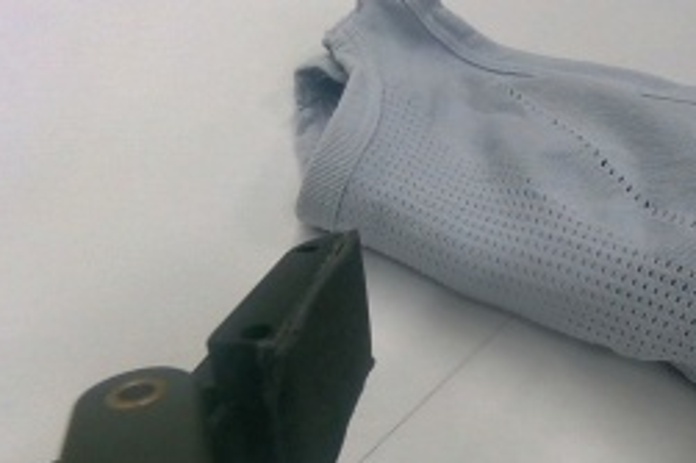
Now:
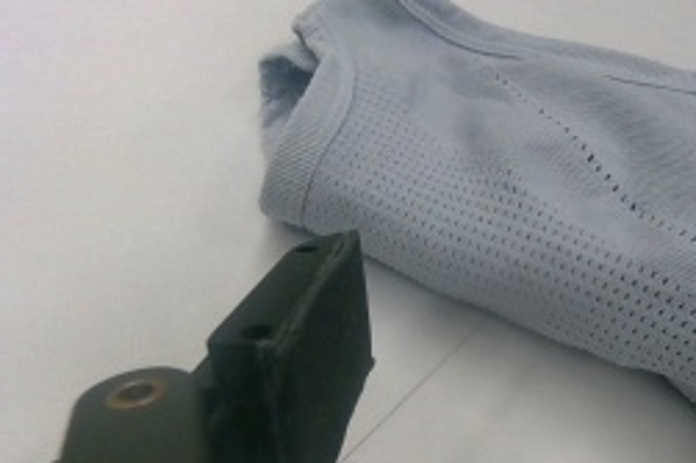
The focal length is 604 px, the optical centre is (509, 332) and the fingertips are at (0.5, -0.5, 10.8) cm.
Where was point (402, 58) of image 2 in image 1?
[424, 75]
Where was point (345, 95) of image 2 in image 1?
[374, 107]
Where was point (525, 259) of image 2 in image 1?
[547, 257]
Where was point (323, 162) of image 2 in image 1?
[357, 169]
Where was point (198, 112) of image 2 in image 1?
[235, 117]
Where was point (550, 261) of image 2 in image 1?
[571, 258]
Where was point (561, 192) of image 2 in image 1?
[578, 195]
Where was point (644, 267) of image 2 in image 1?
[659, 258]
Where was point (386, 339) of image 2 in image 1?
[411, 339]
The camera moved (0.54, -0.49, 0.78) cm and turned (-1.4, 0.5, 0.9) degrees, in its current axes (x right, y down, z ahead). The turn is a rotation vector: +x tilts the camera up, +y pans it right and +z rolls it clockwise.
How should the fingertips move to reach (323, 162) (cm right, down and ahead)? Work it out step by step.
Match in image 1: (357, 169)
Lens distortion: small
Corrected for the turn = (357, 169) rotated by (1.4, -0.5, -0.9) degrees = (348, 155)
Parallax in x = 348 − 323 = 25 px
Pixels from centre = 348 − 509 = -161 px
Depth = (focal length × move right − pixels from centre × move ahead) / parallax = (604 × 0.54 − (-161) × 0.78) / 25 = (326.16 − (-125.58)) / 25 = 451.74 / 25 = 18.1 cm
Right of the camera = (x − centre x) × depth / focal length = (323 − 509) × 18.1 / 604 = -5.6 cm
Down from the camera = (y − centre y) × depth / focal length = (162 − 332) × 18.1 / 604 = -5.1 cm
From the fingertips = (right, down, depth) − fingertips = (-5.6, -5.1, 18.1) − (0.5, -0.5, 10.8) = (-6.1, -4.6, 7.3) cm
Would closing now pinch that exact spot? no
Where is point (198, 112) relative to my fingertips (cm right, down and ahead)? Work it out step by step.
Match in image 1: (235, 117)
Lens distortion: small
Corrected for the turn = (235, 117) rotated by (1.4, -0.5, -0.9) degrees = (223, 104)
Parallax in x = 223 − 198 = 25 px
Pixels from centre = 223 − 509 = -286 px
Depth = (focal length × move right − pixels from centre × move ahead) / parallax = (604 × 0.54 − (-286) × 0.78) / 25 = (326.16 − (-223.08)) / 25 = 549.24 / 25 = 22.0 cm
Right of the camera ≈ -11.5 cm
Down from the camera ≈ -8.1 cm
From the fingertips = (right, down, depth) − fingertips = (-11.5, -8.1, 22.0) − (0.5, -0.5, 10.8) = (-12.0, -7.6, 11.2) cm
Would closing now pinch that exact spot? no
